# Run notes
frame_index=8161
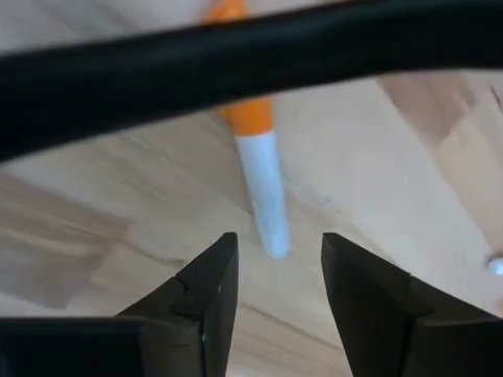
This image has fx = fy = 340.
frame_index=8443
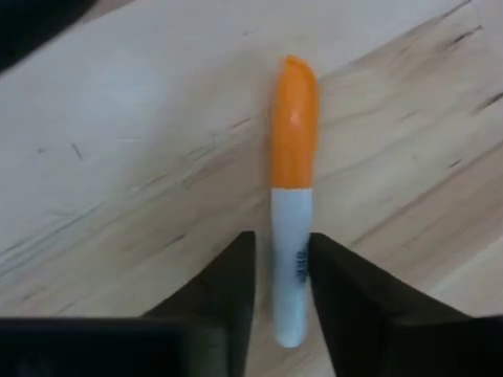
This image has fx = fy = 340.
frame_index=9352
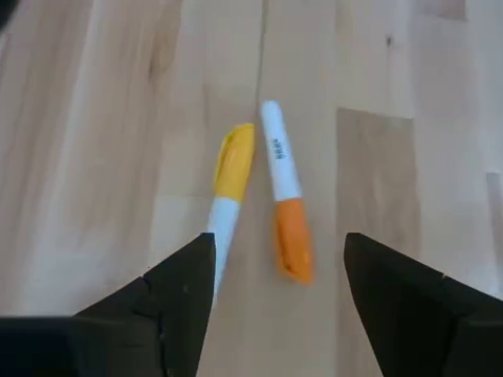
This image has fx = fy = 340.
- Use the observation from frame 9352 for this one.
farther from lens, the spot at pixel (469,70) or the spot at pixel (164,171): The spot at pixel (469,70)
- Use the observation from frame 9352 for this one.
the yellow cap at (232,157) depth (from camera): 0.155 meters
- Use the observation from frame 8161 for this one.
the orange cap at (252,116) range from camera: 0.100 meters
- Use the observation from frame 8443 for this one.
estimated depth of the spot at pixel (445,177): 0.093 meters
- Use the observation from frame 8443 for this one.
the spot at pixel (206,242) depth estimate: 0.082 meters
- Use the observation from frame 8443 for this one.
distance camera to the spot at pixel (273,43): 0.078 meters
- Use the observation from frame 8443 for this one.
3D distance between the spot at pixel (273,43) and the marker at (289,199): 0.037 meters
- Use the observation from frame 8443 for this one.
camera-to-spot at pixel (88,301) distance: 0.078 meters
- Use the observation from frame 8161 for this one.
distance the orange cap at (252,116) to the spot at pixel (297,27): 0.030 meters
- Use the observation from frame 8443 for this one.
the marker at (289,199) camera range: 0.083 meters
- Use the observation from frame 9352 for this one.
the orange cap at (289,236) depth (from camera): 0.150 meters
